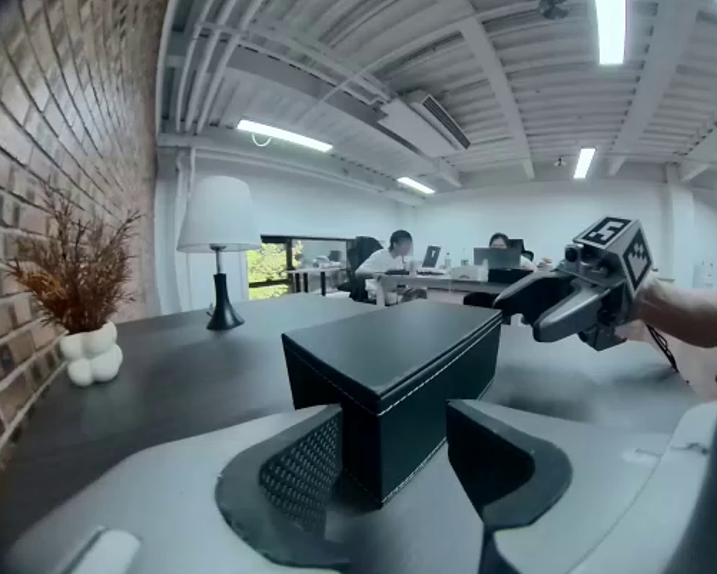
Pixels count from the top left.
<question>what is distance between the surface at (470, 241) and the surface at (435, 153)
[meters] Round it. Tell me briefly.</question>
<answer>2.0 metres or so.</answer>
<question>depth from camera for the surface at (435, 153)
[meters] Round it. Tell me briefly.</question>
<answer>Looks like 3.1 metres.</answer>
<question>Checking: how far is the box @ (394, 351) from the surface at (241, 344)? [meters] Round it. Tell me briefly.</question>
<answer>Estimated: 0.4 metres.</answer>
<question>Which is more close to camera, the surface at (314, 475) or the box @ (394, 351)? Tell me briefly.</question>
<answer>The surface at (314, 475), by the look of it.</answer>
<question>Distance, the surface at (580, 212) to the surface at (524, 135)? [meters] Round it. Tell me briefly.</question>
<answer>Somewhere around 2.0 metres.</answer>
<question>Tell me if the surface at (299, 113) is farther away than the surface at (470, 241). (Y/N)</question>
<answer>N.</answer>
